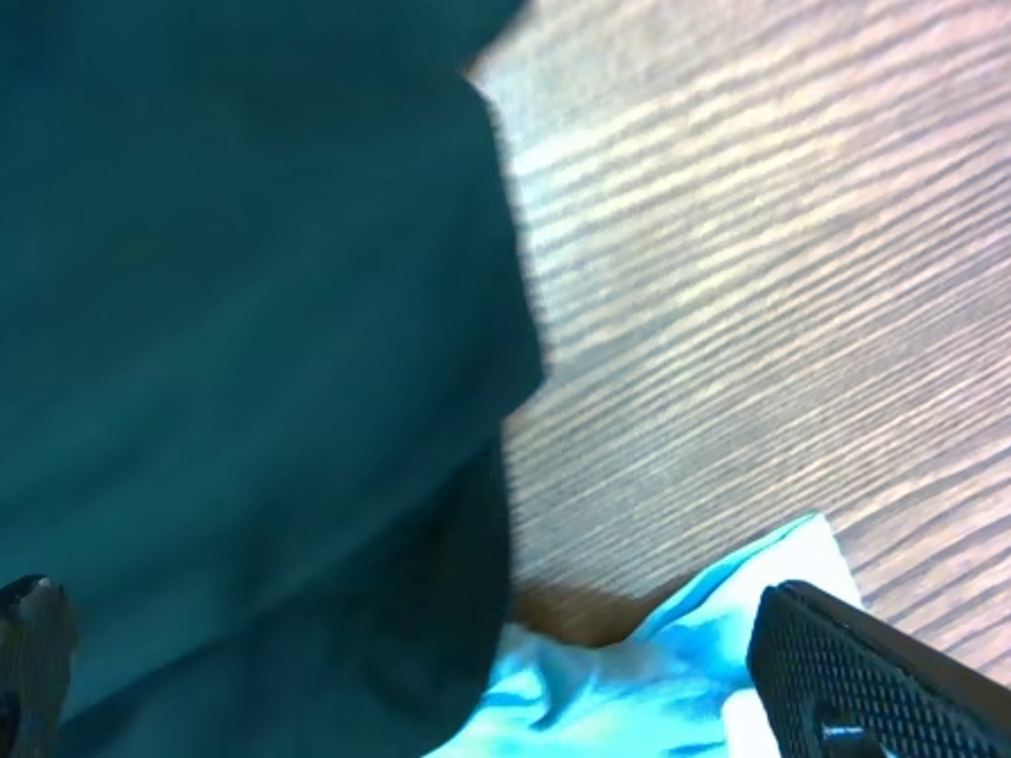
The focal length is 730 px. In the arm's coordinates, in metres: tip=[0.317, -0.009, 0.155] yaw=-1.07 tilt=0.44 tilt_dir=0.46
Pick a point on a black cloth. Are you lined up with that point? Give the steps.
Black cloth: pixel (118, 341)
Going straight down, the gripper lands at: (404, 451)
Gap right in the picture ~ -0.101 m
Gap up in the picture ~ 0.038 m
Picture right, in the arm's axes = (cos(yaw), sin(yaw)) = (cos(-1.07), sin(-1.07)) = (0.480, -0.877)
Picture up, in the arm's axes = (-sin(yaw), cos(yaw)) = (0.877, 0.480)
Move = gap right * picture right + gap up * picture up = -0.101 * (0.480, -0.877) + 0.038 * (0.877, 0.480) = (-0.015, 0.107) m
New position = tip + move = (0.317, -0.009) + (-0.015, 0.107) = (0.302, 0.098) m
Distance to move = sqrt((-0.015)**2 + 0.107**2) = 0.108 m
Lined up (within 0.02 m)? 0.108 >= 0.02, so no
